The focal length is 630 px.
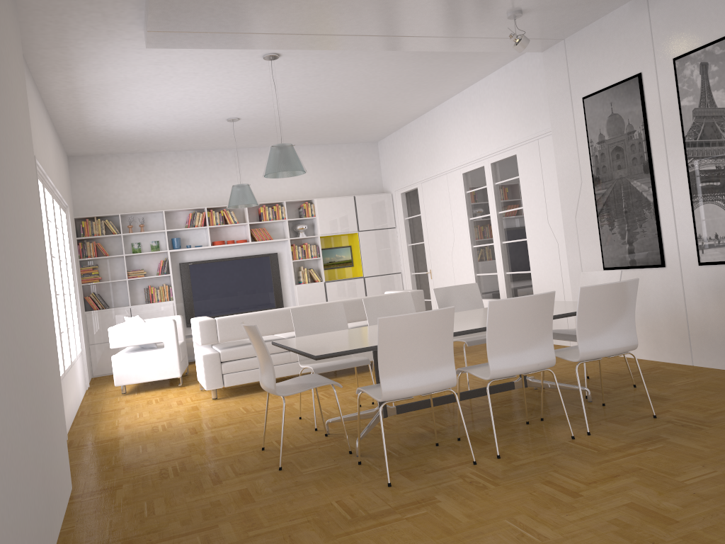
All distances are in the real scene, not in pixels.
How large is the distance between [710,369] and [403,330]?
3315 mm

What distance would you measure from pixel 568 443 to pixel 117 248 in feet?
27.1

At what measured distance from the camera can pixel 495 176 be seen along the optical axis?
841 cm

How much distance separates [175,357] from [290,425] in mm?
3080

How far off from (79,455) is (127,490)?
1.29 meters

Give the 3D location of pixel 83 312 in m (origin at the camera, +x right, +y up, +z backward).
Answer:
(-4.26, -0.81, -9.60)

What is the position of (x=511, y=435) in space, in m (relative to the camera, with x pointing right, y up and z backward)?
(0.98, -1.15, -4.11)

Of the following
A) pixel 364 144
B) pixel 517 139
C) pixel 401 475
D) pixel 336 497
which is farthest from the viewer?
pixel 364 144

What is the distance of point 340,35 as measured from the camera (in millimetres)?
5728

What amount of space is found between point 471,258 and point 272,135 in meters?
3.84

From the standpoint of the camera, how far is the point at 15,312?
279cm

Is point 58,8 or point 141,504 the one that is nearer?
point 141,504

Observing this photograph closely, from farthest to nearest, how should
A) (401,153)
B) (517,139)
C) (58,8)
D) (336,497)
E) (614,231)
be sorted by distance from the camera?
(401,153)
(517,139)
(614,231)
(58,8)
(336,497)

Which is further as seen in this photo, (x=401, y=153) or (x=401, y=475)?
(x=401, y=153)

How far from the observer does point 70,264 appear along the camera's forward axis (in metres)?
8.37

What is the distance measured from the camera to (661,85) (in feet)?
18.1

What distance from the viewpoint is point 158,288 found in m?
10.3

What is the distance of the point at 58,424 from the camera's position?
3786 mm

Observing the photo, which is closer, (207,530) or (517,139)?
(207,530)

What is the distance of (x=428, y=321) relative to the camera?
350 cm

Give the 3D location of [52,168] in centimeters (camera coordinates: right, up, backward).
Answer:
(-356, 103, -720)

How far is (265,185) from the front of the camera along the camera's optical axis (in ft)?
36.4

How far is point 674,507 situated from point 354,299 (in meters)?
4.64
